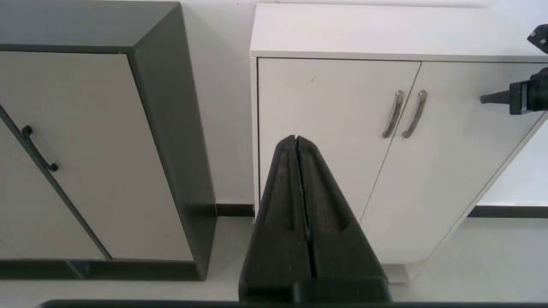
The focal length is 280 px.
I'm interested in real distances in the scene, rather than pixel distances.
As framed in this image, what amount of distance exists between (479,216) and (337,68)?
3.491 ft

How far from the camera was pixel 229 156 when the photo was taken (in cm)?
92.3

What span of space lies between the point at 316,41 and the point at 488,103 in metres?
0.306

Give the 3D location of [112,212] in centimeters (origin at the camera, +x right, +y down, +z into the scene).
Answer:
(-37.6, 13.4, 67.6)

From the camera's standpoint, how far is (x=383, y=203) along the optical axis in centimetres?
65.3

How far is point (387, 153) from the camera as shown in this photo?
549mm

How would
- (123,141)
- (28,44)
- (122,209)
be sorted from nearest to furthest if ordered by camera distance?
(28,44) < (123,141) < (122,209)

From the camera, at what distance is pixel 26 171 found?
59.2 centimetres

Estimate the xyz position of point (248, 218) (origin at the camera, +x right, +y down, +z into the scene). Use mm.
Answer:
(-88, 243, 1115)

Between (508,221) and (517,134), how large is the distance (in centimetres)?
82.1

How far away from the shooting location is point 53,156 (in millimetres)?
558

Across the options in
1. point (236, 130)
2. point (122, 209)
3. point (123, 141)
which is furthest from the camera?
point (236, 130)

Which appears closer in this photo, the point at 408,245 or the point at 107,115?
the point at 107,115

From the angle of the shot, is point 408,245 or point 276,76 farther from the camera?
point 408,245

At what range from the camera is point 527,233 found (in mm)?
1080

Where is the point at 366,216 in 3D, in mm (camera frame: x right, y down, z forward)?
(230, 147, 691)

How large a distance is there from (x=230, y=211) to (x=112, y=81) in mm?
752

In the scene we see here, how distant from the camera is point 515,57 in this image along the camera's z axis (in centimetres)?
42.3

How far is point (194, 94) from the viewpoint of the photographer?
0.756 meters

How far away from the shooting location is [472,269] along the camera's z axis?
982 mm

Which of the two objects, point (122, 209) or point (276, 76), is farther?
point (122, 209)

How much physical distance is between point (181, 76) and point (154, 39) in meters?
0.155

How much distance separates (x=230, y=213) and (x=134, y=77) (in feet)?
2.506
